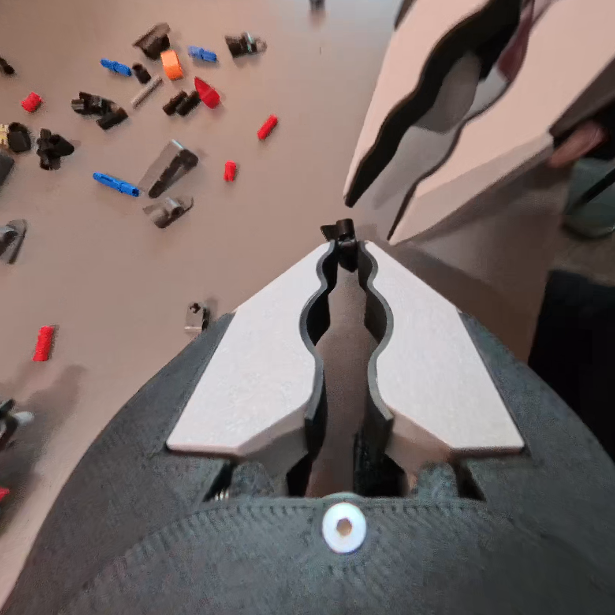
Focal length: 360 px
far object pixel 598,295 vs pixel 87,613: pixel 598,295
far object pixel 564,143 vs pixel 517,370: pixel 564,143
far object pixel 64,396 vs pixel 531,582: pixel 64,396
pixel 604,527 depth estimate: 0.051 m
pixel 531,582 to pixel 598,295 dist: 0.328 m
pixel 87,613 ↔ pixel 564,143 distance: 0.156 m
